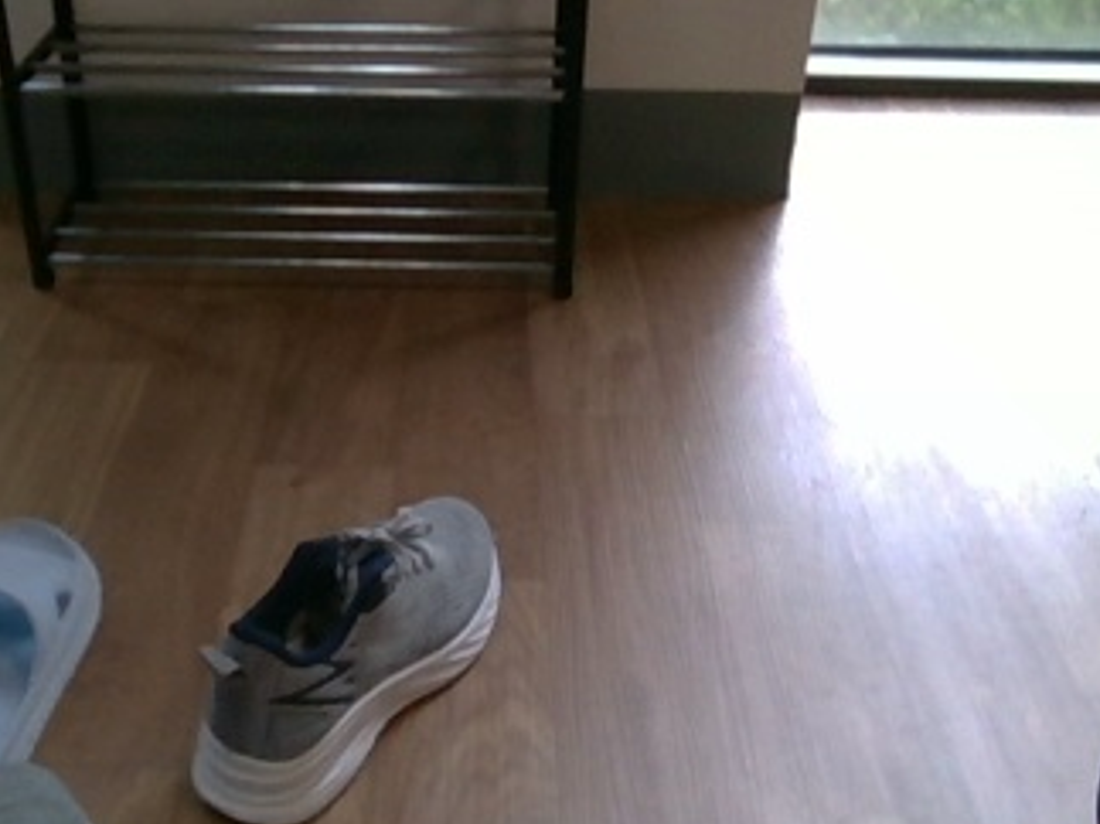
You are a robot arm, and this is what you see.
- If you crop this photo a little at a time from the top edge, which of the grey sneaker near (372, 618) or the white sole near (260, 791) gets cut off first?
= the grey sneaker
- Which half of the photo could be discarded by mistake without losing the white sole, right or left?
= right
